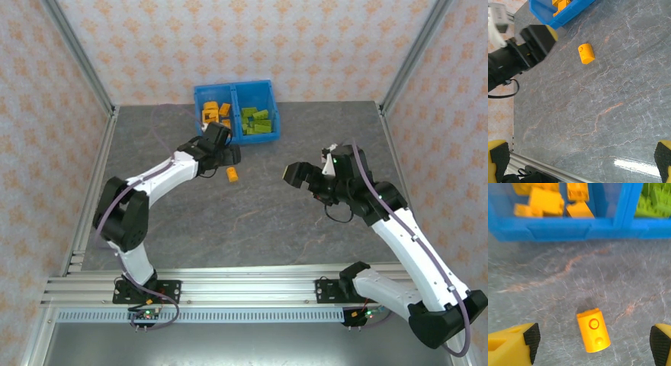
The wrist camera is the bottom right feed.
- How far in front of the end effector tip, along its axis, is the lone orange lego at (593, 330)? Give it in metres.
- 0.065m.
